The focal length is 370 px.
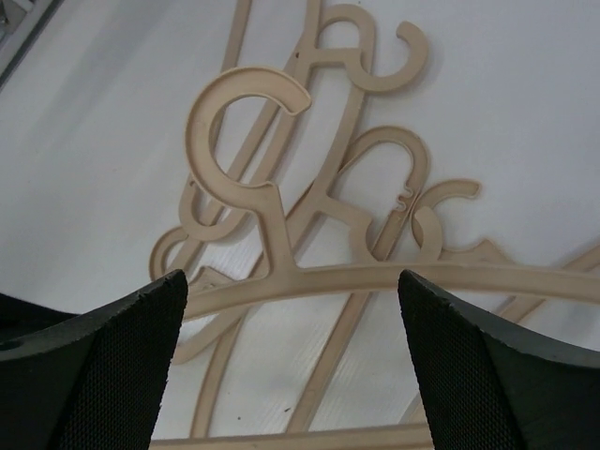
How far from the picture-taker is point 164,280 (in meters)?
0.129

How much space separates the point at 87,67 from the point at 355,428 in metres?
0.550

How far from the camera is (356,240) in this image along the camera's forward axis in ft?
1.082

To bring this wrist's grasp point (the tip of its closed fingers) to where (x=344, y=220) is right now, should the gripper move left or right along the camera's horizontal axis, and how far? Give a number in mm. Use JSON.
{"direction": "right", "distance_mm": 45}

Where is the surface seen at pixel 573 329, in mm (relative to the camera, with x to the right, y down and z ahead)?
(211, 78, 280)

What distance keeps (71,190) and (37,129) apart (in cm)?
12.2

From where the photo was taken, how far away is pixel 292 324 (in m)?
0.341

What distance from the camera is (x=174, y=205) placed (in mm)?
408

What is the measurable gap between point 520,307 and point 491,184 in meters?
0.107

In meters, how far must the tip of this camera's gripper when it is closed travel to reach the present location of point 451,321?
0.067

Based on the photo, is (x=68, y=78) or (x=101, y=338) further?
(x=68, y=78)

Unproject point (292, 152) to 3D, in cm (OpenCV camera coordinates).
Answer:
(-0.7, -7.8, 38.0)

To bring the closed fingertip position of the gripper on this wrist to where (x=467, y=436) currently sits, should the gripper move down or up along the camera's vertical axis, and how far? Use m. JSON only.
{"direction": "down", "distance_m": 0.031}

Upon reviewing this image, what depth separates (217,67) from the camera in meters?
0.434

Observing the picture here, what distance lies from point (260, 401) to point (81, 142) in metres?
0.388

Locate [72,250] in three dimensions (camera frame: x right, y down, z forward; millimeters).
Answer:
(-271, 27, 434)

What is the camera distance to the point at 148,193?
0.421 metres

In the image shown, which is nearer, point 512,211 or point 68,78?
point 512,211

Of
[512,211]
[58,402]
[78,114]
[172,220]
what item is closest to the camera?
[58,402]

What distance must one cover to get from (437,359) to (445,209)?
0.793 feet

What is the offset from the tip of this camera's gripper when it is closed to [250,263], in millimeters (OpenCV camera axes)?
(-45, 15, 217)

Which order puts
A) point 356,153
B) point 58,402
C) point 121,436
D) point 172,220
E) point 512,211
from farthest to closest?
point 172,220 > point 356,153 > point 512,211 > point 121,436 > point 58,402

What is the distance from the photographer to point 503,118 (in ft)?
1.082

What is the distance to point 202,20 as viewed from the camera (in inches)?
18.03

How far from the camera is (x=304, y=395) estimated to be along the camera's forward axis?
323 millimetres

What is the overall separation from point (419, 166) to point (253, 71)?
0.203 m

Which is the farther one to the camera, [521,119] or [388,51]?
[388,51]
